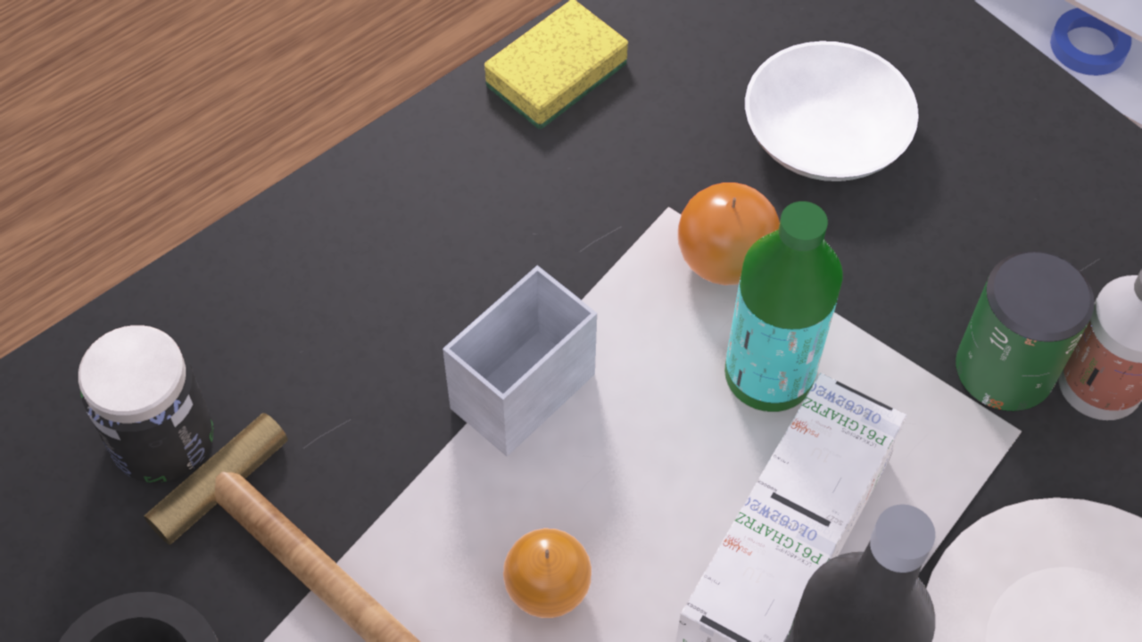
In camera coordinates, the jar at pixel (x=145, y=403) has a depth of 3.5 ft.
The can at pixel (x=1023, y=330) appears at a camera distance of 3.6 ft.
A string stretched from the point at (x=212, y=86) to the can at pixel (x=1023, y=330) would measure 5.2 ft.
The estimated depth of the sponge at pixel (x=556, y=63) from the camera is 4.3 ft.
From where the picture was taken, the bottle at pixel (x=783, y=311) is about 3.5 ft away.
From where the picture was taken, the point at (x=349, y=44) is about 8.0 ft away.
